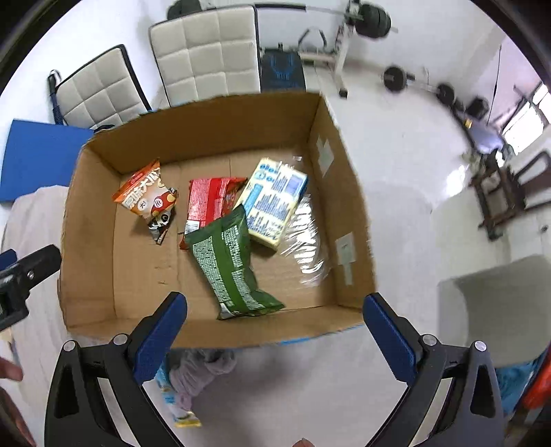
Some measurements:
Input: What's the depth to the blue-white packet at (172, 399)? Tell me briefly. (Use null if it's out of view.)
Output: 203 mm from the camera.
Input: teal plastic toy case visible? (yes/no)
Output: No
Input: Give the pixel coordinates of a cardboard box. (Use null if it's out of view.)
Output: (355, 213)
